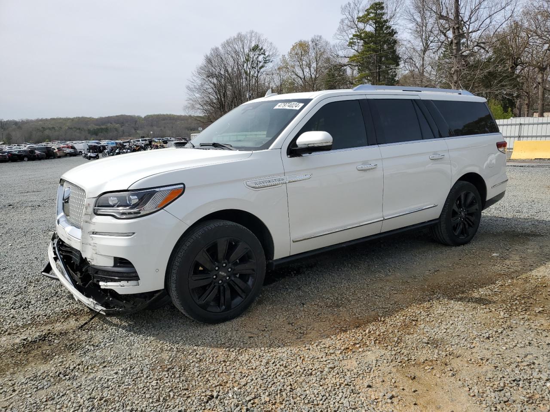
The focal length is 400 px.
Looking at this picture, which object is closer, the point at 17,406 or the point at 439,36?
the point at 17,406

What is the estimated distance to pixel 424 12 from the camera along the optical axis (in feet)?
111

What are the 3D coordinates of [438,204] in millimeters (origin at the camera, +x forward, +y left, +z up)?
(4852, -1999, 24)

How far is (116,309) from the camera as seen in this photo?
3031 mm

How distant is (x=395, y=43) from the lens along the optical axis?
49.9 metres

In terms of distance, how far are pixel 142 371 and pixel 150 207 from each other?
1138mm

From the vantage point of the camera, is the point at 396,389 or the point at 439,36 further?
the point at 439,36

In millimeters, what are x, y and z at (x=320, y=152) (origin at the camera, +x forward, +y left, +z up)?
(3770, -435, 512)

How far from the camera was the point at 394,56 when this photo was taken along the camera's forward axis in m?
49.8

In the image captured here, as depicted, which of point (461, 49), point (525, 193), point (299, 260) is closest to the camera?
point (299, 260)

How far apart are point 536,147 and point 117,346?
18.7m

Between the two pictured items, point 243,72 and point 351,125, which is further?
point 243,72

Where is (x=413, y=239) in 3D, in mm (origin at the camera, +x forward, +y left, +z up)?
(5660, -1971, -481)

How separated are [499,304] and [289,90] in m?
57.9

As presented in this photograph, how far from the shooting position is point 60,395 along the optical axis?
251 centimetres

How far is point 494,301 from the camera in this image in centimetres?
366

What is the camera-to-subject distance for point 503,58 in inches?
1238

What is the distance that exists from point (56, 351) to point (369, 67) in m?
52.3

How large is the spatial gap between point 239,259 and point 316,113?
1594mm

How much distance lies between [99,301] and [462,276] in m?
3.58

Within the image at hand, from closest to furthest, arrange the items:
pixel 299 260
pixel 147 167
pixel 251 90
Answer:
1. pixel 147 167
2. pixel 299 260
3. pixel 251 90

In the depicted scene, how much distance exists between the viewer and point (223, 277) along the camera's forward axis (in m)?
3.26

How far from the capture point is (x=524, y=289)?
390 centimetres
